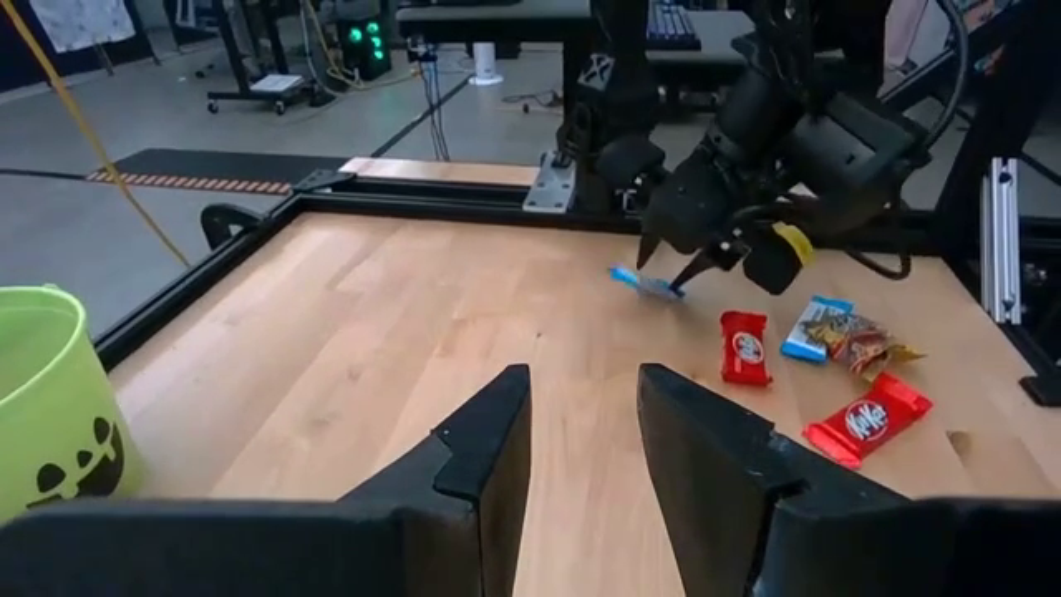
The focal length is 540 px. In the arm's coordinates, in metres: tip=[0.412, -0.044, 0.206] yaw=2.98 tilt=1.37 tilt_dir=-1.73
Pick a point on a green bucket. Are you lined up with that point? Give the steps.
Green bucket: at (68, 453)
Where the gripper would land if lowered straight down: below the image
Offset right in the image ≈ -0.259 m
Offset up in the image ≈ 0.116 m
Image right, in the arm's axes = (cos(yaw), sin(yaw)) = (cos(2.98), sin(2.98)) = (-0.987, 0.161)
Image up, in the arm's axes = (-sin(yaw), cos(yaw)) = (-0.161, -0.987)
Move = offset right · image right + offset up · image up = -0.259 · (-0.987, 0.161) + 0.116 · (-0.161, -0.987) = (0.237, -0.156) m
Target = tip + move = (0.412, -0.044) + (0.237, -0.156) = (0.649, -0.200) m
Distance to move = √(0.237² + (-0.156)²) = 0.284 m
Lined up (within 0.02 m)? 0.284 ≥ 0.02, so no
